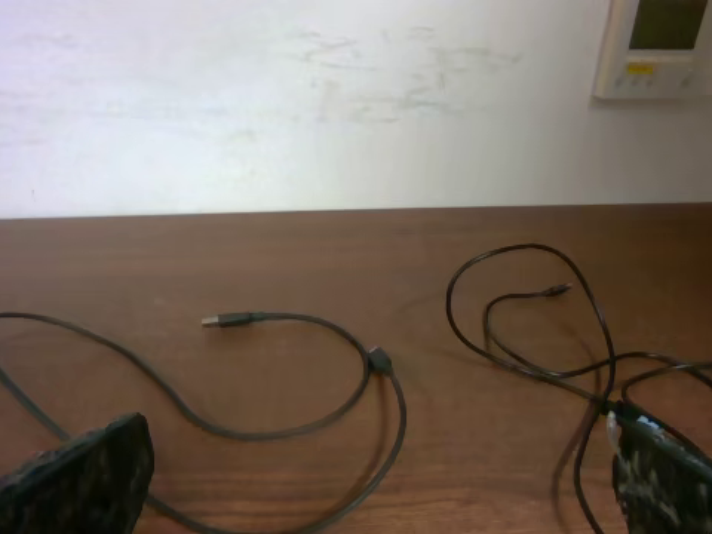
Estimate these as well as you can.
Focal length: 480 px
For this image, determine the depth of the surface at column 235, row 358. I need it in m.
0.379 m
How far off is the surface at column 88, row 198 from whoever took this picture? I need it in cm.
62.0 cm
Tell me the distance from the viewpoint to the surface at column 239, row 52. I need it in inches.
21.3 in
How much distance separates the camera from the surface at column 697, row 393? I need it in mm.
330 mm
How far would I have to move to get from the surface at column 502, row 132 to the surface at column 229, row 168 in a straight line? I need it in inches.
13.5 in
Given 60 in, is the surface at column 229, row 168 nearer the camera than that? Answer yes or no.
yes
